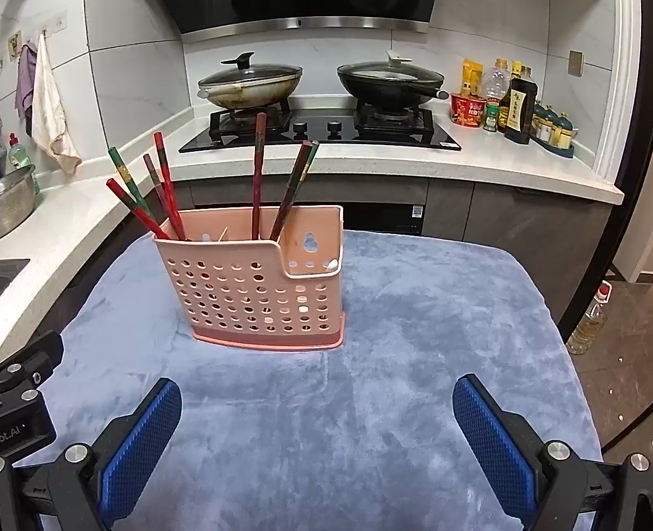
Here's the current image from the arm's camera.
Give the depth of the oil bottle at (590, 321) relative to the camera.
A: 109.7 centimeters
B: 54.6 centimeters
A
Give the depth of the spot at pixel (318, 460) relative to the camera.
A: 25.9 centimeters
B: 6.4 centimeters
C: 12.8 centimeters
A
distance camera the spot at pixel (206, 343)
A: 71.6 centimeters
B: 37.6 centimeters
B
